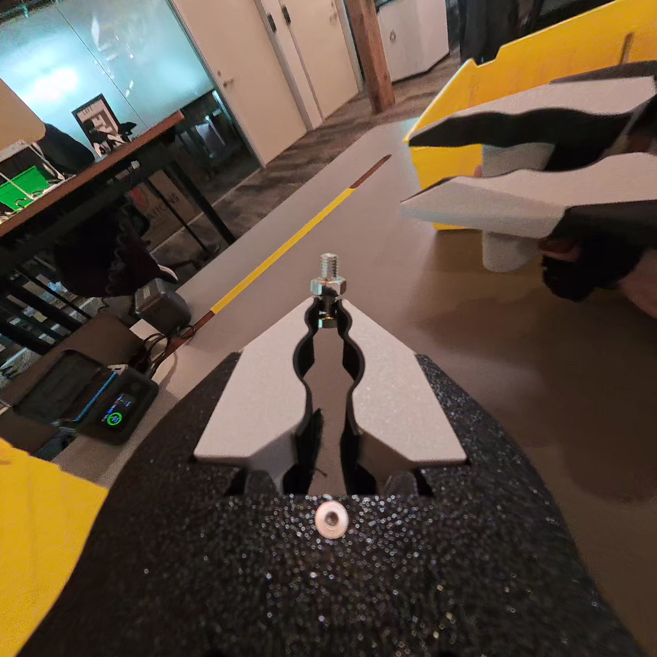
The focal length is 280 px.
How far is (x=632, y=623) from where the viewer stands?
0.110 m

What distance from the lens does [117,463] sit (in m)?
0.285

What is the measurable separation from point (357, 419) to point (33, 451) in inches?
22.18

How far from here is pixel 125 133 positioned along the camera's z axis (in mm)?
1692

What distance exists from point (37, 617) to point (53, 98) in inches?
154.66

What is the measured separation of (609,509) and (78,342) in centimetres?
57.8

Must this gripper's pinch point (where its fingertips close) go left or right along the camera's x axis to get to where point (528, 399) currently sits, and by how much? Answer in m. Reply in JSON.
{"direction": "right", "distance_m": 0.126}

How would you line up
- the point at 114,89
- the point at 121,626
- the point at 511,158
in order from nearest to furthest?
the point at 121,626, the point at 511,158, the point at 114,89

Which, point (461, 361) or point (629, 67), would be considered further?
point (461, 361)

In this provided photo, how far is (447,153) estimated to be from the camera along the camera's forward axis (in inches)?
9.48

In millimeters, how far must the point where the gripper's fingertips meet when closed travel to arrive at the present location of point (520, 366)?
143

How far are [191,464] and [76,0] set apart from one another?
422.5 cm

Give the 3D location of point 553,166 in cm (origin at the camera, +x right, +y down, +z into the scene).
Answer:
(12.3, -8.9, 15.1)

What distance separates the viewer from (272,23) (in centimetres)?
318.7

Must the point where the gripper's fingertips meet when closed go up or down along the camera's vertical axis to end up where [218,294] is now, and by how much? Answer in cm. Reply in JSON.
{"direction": "up", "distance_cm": 3.9}

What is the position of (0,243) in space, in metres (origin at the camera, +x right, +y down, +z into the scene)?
(-1.320, -0.342, 1.109)

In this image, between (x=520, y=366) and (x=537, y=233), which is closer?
(x=537, y=233)

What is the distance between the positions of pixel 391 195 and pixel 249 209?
2766 mm

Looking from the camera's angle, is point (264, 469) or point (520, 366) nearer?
point (264, 469)

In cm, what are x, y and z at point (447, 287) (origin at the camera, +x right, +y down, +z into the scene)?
(11.2, -3.9, 26.0)

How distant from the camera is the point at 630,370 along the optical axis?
163 millimetres

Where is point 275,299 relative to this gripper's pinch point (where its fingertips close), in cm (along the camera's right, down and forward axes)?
(-7.0, -2.3, 21.2)

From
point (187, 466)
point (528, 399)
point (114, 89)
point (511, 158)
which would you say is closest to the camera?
point (187, 466)

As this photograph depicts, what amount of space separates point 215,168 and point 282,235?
3.829 metres

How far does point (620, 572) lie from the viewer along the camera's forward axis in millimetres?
119

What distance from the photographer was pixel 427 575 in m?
0.043

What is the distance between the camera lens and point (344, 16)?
3741 millimetres
